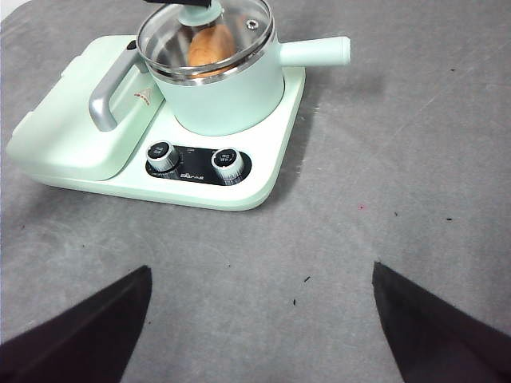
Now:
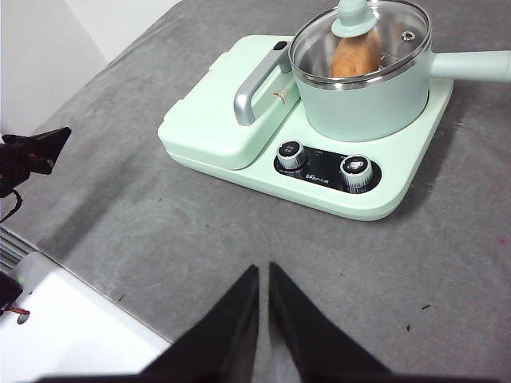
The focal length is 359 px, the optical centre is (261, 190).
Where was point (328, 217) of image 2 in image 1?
[211, 213]
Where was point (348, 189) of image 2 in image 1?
[223, 182]
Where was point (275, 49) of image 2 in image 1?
[128, 48]
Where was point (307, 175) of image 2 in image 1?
[182, 175]
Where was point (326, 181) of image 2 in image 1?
[201, 177]
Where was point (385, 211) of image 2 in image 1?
[260, 197]
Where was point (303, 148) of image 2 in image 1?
[174, 147]
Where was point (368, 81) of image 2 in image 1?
[225, 73]
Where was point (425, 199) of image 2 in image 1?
[295, 180]
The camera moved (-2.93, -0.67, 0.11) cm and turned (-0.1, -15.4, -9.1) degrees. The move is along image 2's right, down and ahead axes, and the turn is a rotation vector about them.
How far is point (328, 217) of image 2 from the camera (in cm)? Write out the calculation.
Match in image 1: (211, 213)
Lens distortion: small
With the camera's turn undone = (211, 213) rotated by (0.1, 15.4, 9.1) degrees = (305, 212)
Shift in x = 305 − 328 = -23 px
Pixels from centre = 305 − 261 = 44 px
Depth = (focal length × move right − pixels from centre × move ahead) / shift = (359 × (-2.93) − 44 × 0.11) / (-23) = (-1051.87 − 4.84) / (-23) = -1056.71 / (-23) = 45.9 cm
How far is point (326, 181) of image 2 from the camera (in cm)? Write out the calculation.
Match in image 1: (201, 177)
Lens distortion: small
With the camera's turn undone = (201, 177) rotated by (0.1, 15.4, 9.1) degrees = (301, 175)
Shift in x = 301 − 326 = -25 px
Pixels from centre = 301 − 261 = 40 px
Depth = (focal length × move right − pixels from centre × move ahead) / shift = (359 × (-2.93) − 40 × 0.11) / (-25) = (-1051.87 − 4.4) / (-25) = -1056.27 / (-25) = 42.3 cm
